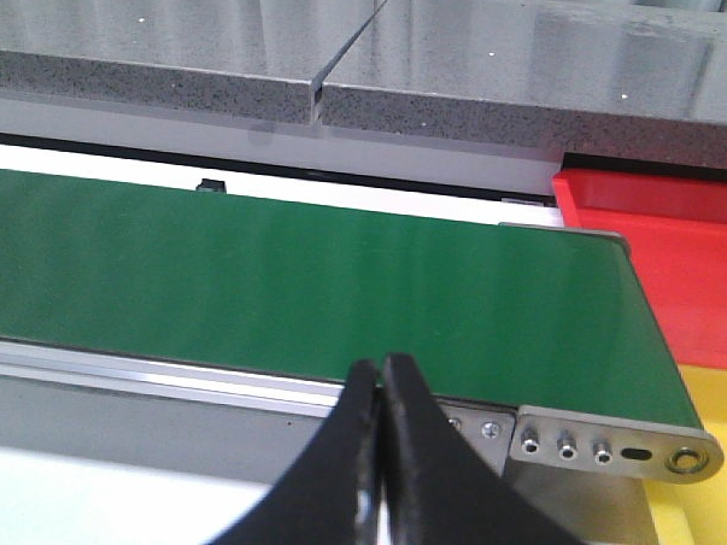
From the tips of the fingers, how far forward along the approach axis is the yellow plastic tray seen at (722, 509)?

12.4 cm

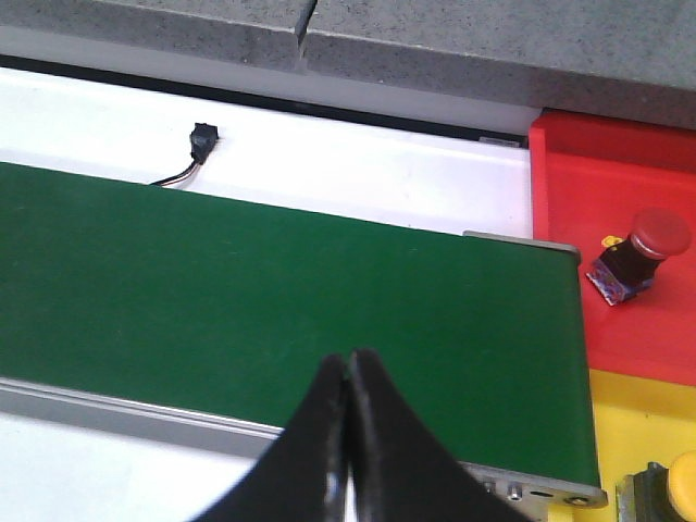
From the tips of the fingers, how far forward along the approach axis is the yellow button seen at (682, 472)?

12.0 cm

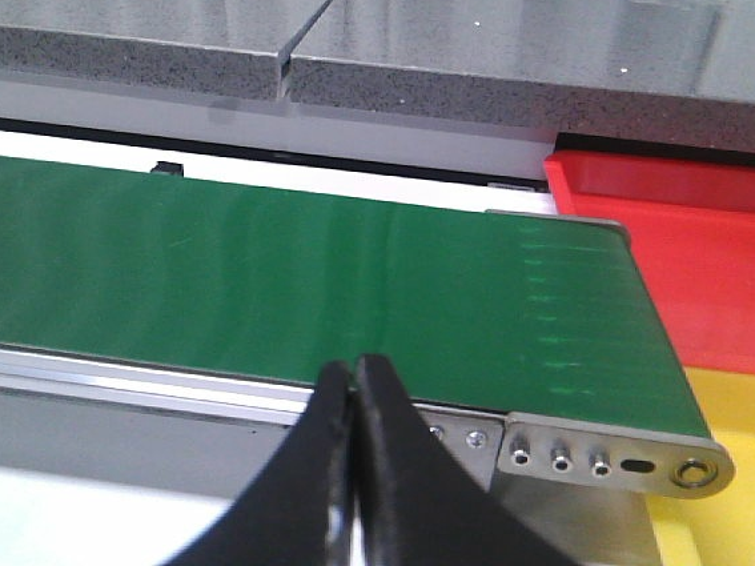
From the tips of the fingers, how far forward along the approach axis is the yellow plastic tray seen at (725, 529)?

12.3 cm

